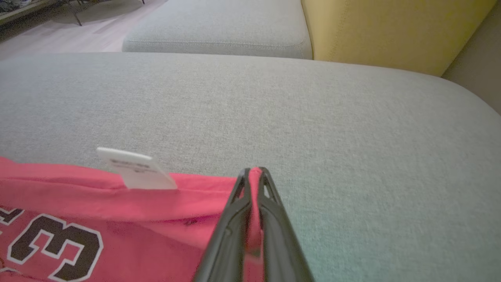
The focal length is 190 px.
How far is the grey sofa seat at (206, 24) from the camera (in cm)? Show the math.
Physical size ≈ 49.8 cm
Opposite edges: (139, 22), (307, 29)
Apparent size = √((307 − 139)² + (29 − 22)²) = 168 px
Depth = focal length × physical size ÷ apparent size = 190 × 49.8 ÷ 168 = 56.3 cm
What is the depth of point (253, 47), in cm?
50.3
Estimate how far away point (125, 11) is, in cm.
181.9
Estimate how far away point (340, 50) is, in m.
0.449
